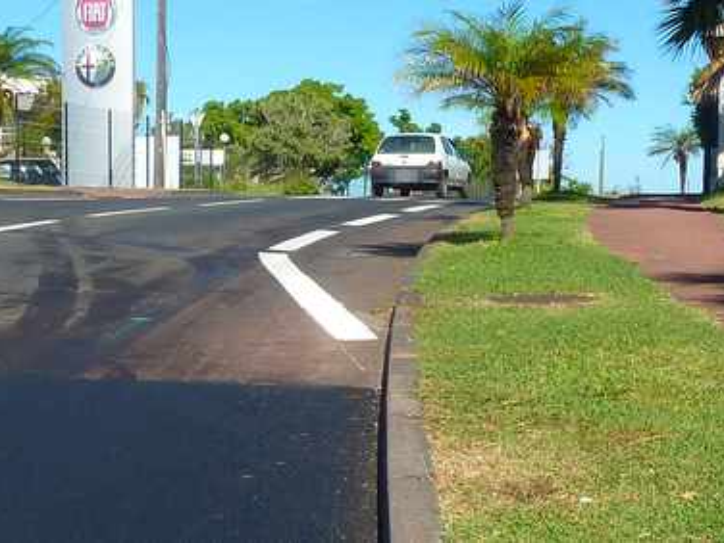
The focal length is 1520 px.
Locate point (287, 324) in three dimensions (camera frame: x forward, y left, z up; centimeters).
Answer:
(905, 44, -32)

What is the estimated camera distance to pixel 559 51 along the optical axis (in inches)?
471

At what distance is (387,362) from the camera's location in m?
7.08

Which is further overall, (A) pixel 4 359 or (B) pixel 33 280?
(B) pixel 33 280

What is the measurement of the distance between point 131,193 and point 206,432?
29.8 metres

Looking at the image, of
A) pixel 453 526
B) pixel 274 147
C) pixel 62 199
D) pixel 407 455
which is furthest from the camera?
pixel 274 147

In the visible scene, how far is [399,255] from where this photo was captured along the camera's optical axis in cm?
1425

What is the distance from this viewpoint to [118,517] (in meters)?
4.55

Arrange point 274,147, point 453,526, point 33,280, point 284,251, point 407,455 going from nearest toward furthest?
1. point 453,526
2. point 407,455
3. point 33,280
4. point 284,251
5. point 274,147

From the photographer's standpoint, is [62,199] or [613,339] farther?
[62,199]

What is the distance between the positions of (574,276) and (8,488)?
6.42 m

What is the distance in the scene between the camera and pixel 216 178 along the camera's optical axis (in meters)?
62.4

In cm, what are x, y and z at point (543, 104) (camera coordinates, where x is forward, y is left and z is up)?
(1248, -149, 136)

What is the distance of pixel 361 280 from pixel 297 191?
47.7m

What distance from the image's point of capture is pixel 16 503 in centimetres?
469

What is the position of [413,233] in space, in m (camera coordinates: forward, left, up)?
(17.54, -0.59, 0.43)

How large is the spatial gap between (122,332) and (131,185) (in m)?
38.0

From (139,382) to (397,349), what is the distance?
1297 mm

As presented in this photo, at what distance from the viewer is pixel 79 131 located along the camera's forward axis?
43.8 m

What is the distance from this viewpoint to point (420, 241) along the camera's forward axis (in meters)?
16.1

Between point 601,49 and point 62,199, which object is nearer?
point 601,49

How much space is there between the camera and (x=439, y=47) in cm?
1212

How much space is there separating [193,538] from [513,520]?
928 mm
